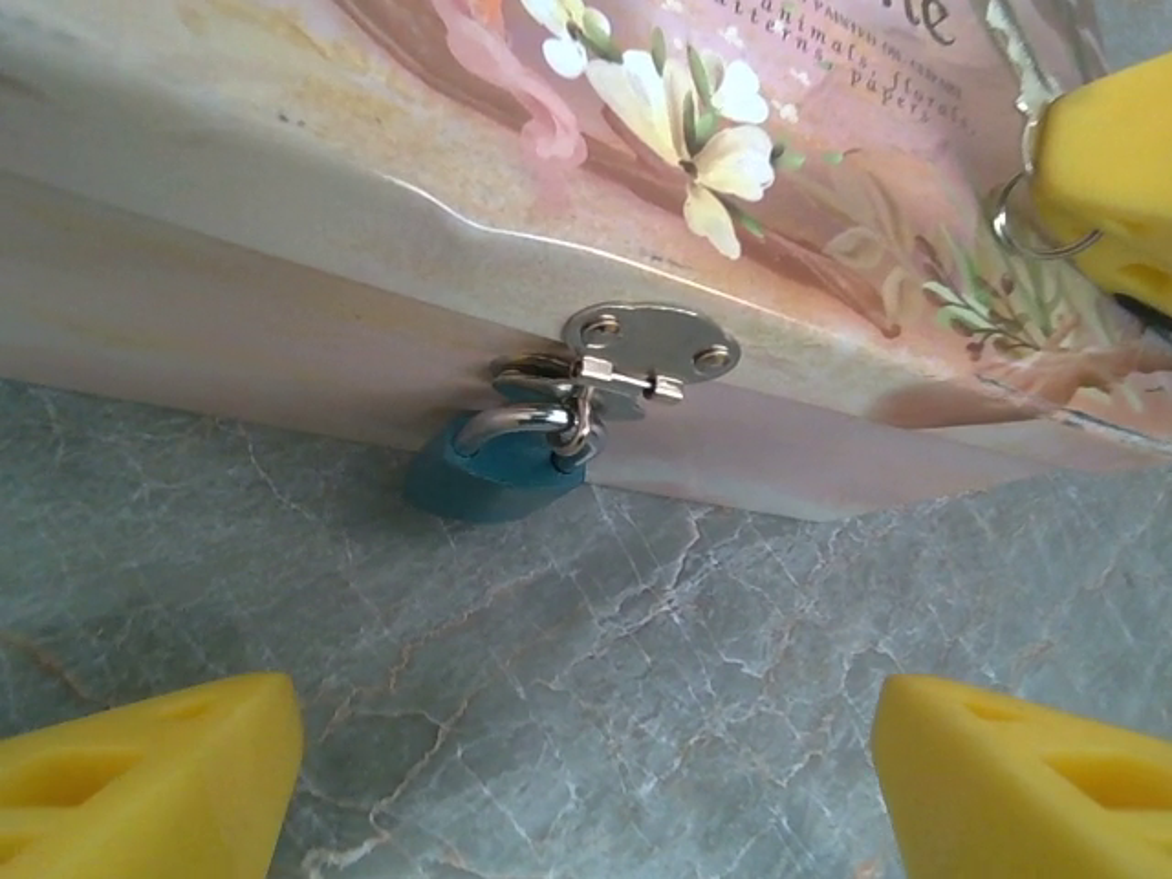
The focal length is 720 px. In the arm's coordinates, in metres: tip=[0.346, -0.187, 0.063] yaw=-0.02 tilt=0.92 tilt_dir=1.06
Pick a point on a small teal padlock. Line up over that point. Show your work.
Small teal padlock: at (499, 466)
Where the gripper would land: (443, 701)
Error right in the picture ≈ -0.009 m, ignoring height (the point only appears right of the landing spot because of the viewpoint)
Error up in the picture ≈ 0.035 m
Picture right, in the arm's axes = (cos(yaw), sin(yaw)) = (cos(-0.02), sin(-0.02)) = (1.000, -0.020)
Picture up, in the arm's axes = (-sin(yaw), cos(yaw)) = (0.020, 1.000)
Move = error right × picture right + error up × picture up = -0.009 × (1.000, -0.020) + 0.035 × (0.020, 1.000) = (-0.008, 0.035) m
Goal = tip + move = (0.346, -0.187) + (-0.008, 0.035) = (0.338, -0.152) m
Distance to move = √((-0.008)² + 0.035²) = 0.036 m
Lined up already (within 0.02 m)? 0.036 ≥ 0.02, so no
